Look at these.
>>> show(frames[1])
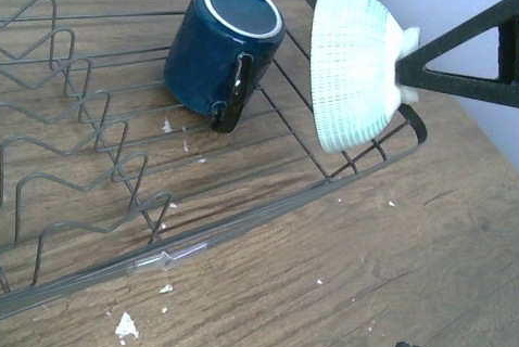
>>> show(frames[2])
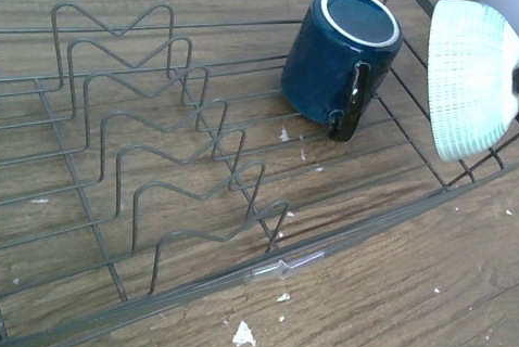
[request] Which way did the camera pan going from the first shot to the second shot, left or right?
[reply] left
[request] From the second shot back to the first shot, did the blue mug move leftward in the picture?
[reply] yes
